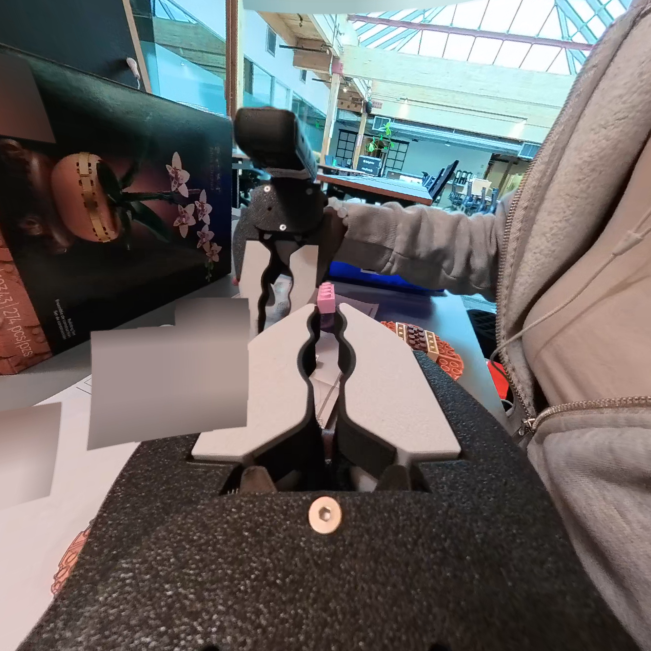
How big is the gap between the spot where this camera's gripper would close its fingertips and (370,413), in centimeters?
7.9

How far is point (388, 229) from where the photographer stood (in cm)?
32.9

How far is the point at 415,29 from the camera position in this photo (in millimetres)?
4874

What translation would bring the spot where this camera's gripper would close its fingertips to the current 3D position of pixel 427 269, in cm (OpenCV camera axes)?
(13.2, -6.3, 21.0)

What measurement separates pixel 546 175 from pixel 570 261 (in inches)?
2.96

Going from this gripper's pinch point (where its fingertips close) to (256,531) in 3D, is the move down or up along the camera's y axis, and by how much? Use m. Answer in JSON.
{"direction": "down", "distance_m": 0.045}

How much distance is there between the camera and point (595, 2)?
12.710 ft

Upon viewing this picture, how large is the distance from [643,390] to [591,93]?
0.22 meters

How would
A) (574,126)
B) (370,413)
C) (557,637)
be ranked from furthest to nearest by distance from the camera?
(574,126) > (370,413) > (557,637)

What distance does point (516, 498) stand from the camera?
0.181ft

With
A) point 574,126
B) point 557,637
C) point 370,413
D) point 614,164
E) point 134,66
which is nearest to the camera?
point 557,637

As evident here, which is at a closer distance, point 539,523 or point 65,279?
point 539,523

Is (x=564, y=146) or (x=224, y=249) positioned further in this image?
(x=224, y=249)

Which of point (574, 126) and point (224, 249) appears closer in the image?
point (574, 126)

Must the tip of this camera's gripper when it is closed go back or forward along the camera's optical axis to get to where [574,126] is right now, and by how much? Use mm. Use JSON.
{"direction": "forward", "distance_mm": 65}

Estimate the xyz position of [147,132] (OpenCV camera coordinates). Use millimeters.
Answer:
(-150, -163, 230)

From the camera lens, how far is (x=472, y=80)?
4934mm

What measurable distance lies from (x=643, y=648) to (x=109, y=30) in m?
0.61

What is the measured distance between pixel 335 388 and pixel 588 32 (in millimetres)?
7296

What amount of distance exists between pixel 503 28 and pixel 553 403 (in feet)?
23.40

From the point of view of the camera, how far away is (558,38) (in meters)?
4.42

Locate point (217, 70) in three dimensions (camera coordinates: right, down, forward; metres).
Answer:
(-1.665, -3.938, 4.210)

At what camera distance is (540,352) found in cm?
20.3

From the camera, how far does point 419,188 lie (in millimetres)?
2528

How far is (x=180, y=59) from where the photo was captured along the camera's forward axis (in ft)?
13.09

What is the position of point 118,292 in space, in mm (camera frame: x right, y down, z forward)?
(-189, -30, 250)

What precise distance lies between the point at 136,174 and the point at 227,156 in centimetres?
12.9
